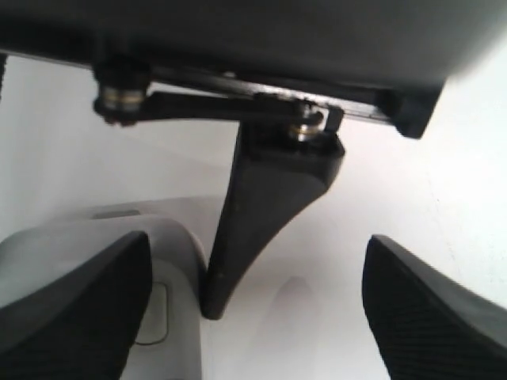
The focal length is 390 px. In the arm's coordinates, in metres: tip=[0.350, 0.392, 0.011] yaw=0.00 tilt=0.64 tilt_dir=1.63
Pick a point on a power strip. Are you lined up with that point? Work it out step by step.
Power strip: at (178, 317)
Spot straight below the gripper: (257, 282)
Error right in the image ≈ -0.023 m
Error up in the image ≈ -0.010 m
Image right, in the arm's axes = (cos(yaw), sin(yaw)) = (cos(0.00), sin(0.00)) = (1.000, 0.000)
Image up, in the arm's axes = (-sin(yaw), cos(yaw)) = (0.000, 1.000)
Move = error right * image right + error up * image up = -0.023 * (1.000, 0.000) + (-0.010) * (0.000, 1.000) = (-0.023, -0.010) m
New position = tip + move = (0.350, 0.392) + (-0.023, -0.010) = (0.327, 0.382) m
Length of the move = sqrt((-0.023)^2 + (-0.010)^2) = 0.025 m
Lined up (within 0.02 m)? 0.025 >= 0.02, so no
